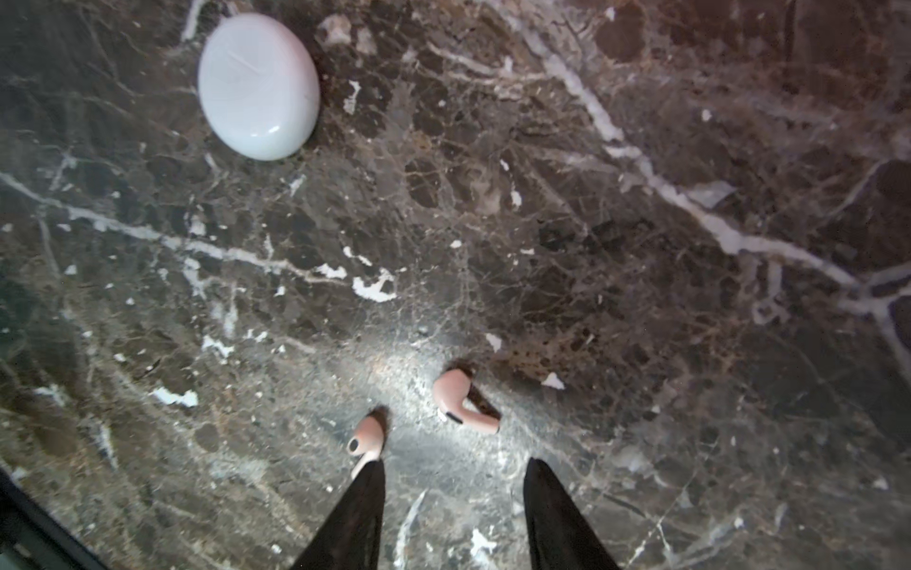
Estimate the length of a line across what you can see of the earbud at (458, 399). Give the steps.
Physical span ≈ 2.6 cm
Opposite edges: (442, 375), (480, 431)
Apparent span = √((480 - 442)² + (431 - 375)²) = 68 px
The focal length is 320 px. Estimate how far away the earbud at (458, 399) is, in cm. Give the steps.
Distance from the camera = focal length × physical span / apparent span = 320 × 2.6 / 68 = 12.2 cm
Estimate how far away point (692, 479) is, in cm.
12.3
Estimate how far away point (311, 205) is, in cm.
14.5
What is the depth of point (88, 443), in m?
0.20
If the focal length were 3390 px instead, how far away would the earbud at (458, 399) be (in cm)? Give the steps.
Distance from the camera = focal length × physical span / apparent span = 3390 × 2.6 / 68 = 129.6 cm
